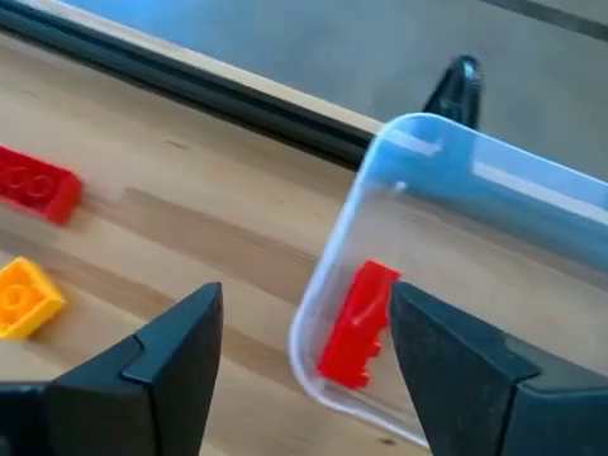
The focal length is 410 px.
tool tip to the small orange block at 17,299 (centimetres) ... 19.3
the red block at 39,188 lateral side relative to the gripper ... left
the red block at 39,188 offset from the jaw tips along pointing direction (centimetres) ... 14.2
